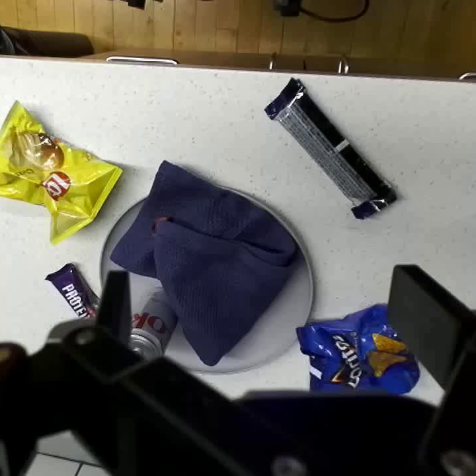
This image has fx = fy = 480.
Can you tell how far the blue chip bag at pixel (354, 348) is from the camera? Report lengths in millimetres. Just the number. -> 553
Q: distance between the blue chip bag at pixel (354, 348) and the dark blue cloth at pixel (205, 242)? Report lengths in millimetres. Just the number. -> 212
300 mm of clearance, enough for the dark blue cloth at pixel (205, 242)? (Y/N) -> Y.
